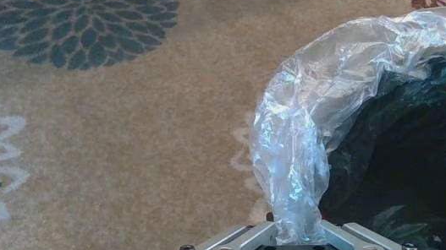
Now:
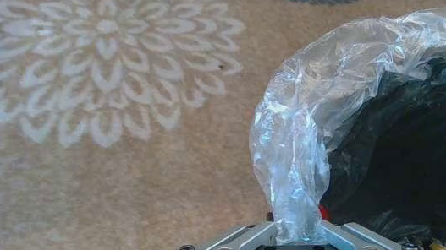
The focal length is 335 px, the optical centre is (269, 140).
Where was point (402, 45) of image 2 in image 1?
moved
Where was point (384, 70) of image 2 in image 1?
moved
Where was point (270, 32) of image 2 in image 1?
[59, 117]
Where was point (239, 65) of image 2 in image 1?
[23, 173]
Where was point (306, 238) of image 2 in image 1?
moved
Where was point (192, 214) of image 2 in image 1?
out of view
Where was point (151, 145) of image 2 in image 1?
out of view
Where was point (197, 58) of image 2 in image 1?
out of view
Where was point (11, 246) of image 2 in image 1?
out of view
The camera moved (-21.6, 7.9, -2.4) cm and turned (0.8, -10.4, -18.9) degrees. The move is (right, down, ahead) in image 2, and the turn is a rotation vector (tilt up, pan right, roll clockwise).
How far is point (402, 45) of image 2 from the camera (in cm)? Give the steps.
Same point in image 1: it moved, so can't triangulate
Estimated depth ~ 17.5 cm
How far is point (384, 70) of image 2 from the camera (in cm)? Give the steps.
Same point in image 1: it moved, so can't triangulate
Estimated depth ~ 17.1 cm
